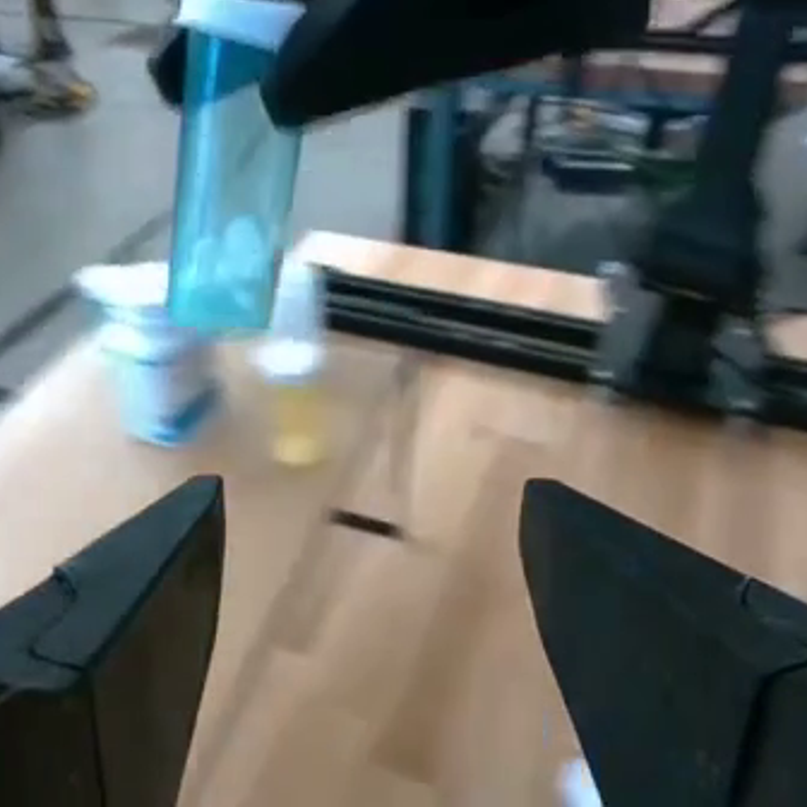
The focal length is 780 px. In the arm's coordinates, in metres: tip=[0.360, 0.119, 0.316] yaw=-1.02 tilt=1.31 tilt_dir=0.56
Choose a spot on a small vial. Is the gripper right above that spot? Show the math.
Small vial: at (296, 399)
Where the gripper would land: below the picture
Gap right in the picture: about -0.026 m
Gap up in the picture: about 0.213 m
Picture right, in the arm's axes = (cos(yaw), sin(yaw)) = (cos(-1.02), sin(-1.02)) = (0.523, -0.852)
Picture up, in the arm's axes = (-sin(yaw), cos(yaw)) = (0.852, 0.523)
Move = gap right * picture right + gap up * picture up = -0.026 * (0.523, -0.852) + 0.213 * (0.852, 0.523) = (0.168, 0.134) m
New position = tip + move = (0.360, 0.119) + (0.168, 0.134) = (0.528, 0.253) m
Distance to move = sqrt(0.168^2 + 0.134^2) = 0.215 m
Lined up (within 0.02 m)? 0.215 >= 0.02, so no
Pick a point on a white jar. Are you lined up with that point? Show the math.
White jar: at (145, 375)
Where the gripper would land: below the picture
Gap right in the picture: about -0.099 m
Gap up in the picture: about 0.230 m
Picture right, in the arm's axes = (cos(yaw), sin(yaw)) = (cos(-1.02), sin(-1.02)) = (0.523, -0.852)
Picture up, in the arm's axes = (-sin(yaw), cos(yaw)) = (0.852, 0.523)
Move = gap right * picture right + gap up * picture up = -0.099 * (0.523, -0.852) + 0.230 * (0.852, 0.523) = (0.144, 0.205) m
New position = tip + move = (0.360, 0.119) + (0.144, 0.205) = (0.504, 0.324) m
Distance to move = sqrt(0.144^2 + 0.205^2) = 0.251 m
Lined up (within 0.02 m)? 0.251 >= 0.02, so no
